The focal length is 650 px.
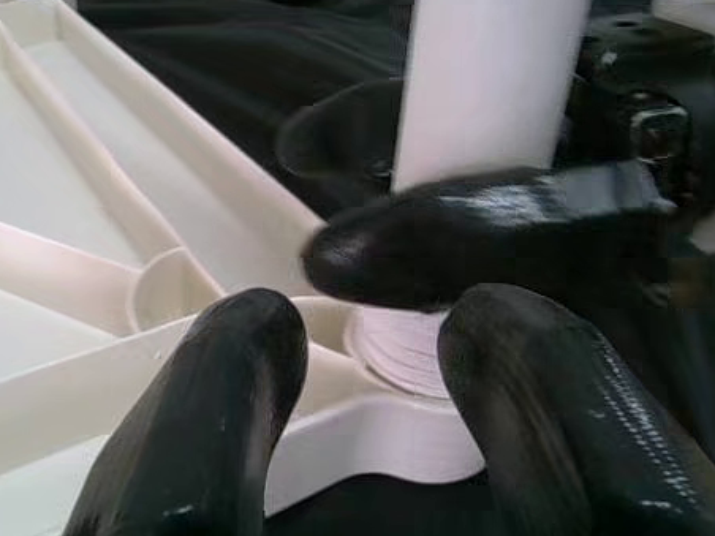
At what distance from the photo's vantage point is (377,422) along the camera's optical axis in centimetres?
13.9

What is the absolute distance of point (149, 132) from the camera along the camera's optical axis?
0.284 m

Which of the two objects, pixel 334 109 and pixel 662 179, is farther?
pixel 334 109

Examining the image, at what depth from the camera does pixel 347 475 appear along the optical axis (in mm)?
149

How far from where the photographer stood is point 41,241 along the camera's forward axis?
0.167 meters

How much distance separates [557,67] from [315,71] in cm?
26.1

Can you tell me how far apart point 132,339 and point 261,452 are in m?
0.073

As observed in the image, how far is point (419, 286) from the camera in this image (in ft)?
0.381

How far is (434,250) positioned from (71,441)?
0.093 meters

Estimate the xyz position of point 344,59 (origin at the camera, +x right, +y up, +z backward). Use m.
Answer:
(-0.008, 0.115, -0.360)

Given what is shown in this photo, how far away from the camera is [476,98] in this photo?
0.363 feet

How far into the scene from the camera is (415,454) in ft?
0.474

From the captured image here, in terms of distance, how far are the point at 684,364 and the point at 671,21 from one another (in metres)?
0.111

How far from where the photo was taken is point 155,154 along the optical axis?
0.273m

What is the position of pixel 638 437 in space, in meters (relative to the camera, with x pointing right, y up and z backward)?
(0.027, -0.016, -0.062)

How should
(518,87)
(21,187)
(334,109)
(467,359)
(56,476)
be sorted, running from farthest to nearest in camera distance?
(21,187) → (334,109) → (56,476) → (518,87) → (467,359)

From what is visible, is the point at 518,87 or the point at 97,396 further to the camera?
the point at 97,396

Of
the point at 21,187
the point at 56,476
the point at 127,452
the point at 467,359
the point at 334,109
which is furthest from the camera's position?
the point at 21,187

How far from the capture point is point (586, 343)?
0.074 m

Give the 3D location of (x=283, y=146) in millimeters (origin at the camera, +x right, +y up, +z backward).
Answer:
(-20, 33, -175)

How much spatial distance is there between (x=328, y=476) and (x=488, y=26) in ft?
0.323

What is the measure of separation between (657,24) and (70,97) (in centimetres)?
27.4
